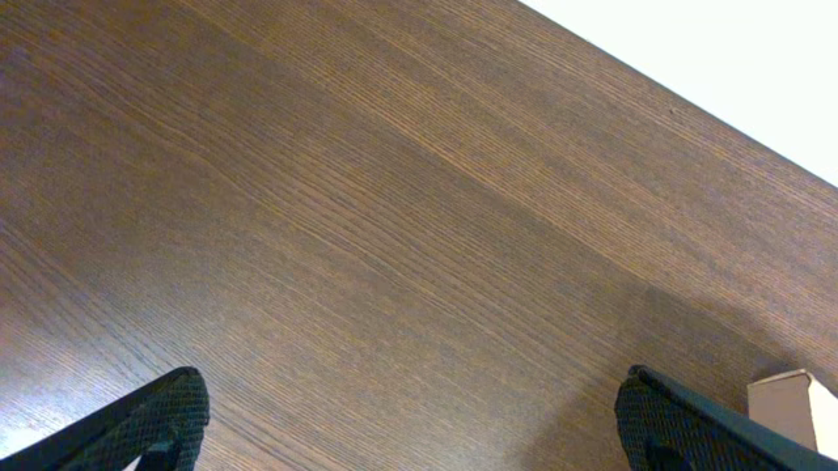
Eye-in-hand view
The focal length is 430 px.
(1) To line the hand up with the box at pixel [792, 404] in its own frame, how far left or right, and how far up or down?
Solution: right by 27.7cm and down by 17.8cm
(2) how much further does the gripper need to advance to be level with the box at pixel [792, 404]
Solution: about 15.7cm
